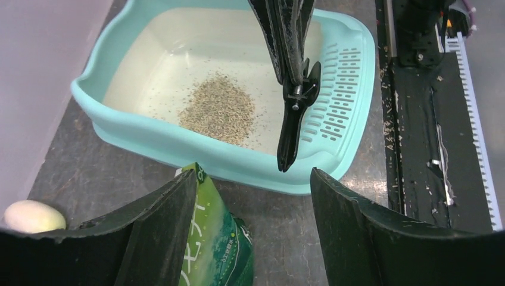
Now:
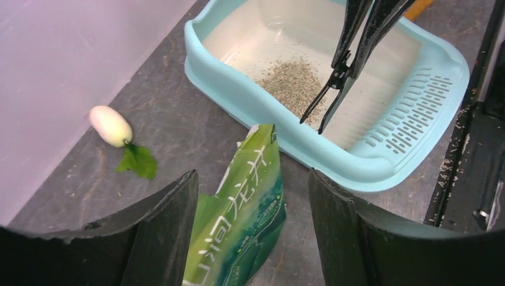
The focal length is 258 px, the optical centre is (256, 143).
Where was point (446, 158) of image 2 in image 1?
[385, 120]
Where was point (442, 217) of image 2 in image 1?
[402, 180]
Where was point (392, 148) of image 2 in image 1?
[329, 136]
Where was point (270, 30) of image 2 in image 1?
[177, 56]
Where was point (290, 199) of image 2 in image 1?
[255, 222]
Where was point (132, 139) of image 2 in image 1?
[67, 224]
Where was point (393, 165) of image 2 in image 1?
[335, 154]
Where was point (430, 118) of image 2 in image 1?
[352, 93]
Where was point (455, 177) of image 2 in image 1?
[400, 137]
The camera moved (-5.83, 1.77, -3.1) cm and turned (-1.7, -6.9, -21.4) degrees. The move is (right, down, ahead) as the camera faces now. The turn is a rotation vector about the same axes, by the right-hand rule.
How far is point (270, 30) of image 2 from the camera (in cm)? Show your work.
Same point in image 1: (177, 56)
Lens distortion: small
Corrected for the turn = (177, 56) rotated by (1.7, 6.9, 21.4) degrees = (246, 32)
Shift in x = 246 - 270 = -24 px
Pixels from centre = 246 - 256 = -10 px
Depth = (focal length * move right - pixels from centre * move ahead) / shift = (258 * (-5.83) - (-10) * (-3.1)) / (-24) = (-1504.14 - 31) / (-24) = -1535.14 / (-24) = 64.0 cm
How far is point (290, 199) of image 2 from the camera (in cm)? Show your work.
Same point in image 1: (255, 222)
Lens distortion: small
Corrected for the turn = (255, 222) rotated by (1.7, 6.9, 21.4) degrees = (258, 214)
Shift in x = 258 - 290 = -32 px
Pixels from centre = 258 - 256 = 2 px
Depth = (focal length * move right - pixels from centre * move ahead) / shift = (258 * (-5.83) - 2 * (-3.1)) / (-32) = (-1504.14 - (-6.2)) / (-32) = -1497.94 / (-32) = 46.8 cm
